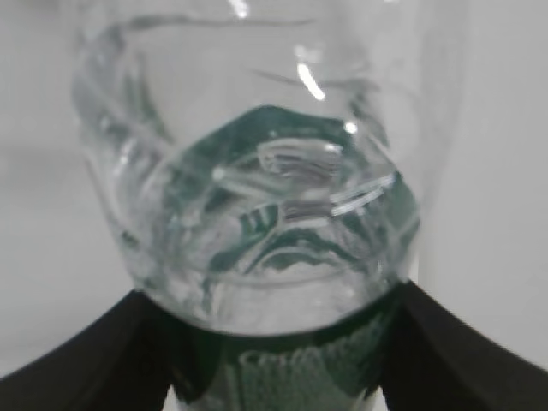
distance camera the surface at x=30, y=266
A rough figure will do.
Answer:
200 mm or so.
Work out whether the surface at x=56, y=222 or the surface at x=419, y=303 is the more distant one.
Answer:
The surface at x=56, y=222, I'd say.
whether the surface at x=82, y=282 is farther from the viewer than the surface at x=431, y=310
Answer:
yes
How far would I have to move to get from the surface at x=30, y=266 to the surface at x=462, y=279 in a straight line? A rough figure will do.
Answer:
Straight line: 361 mm.
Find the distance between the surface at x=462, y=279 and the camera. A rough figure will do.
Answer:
The surface at x=462, y=279 sits about 404 mm away.
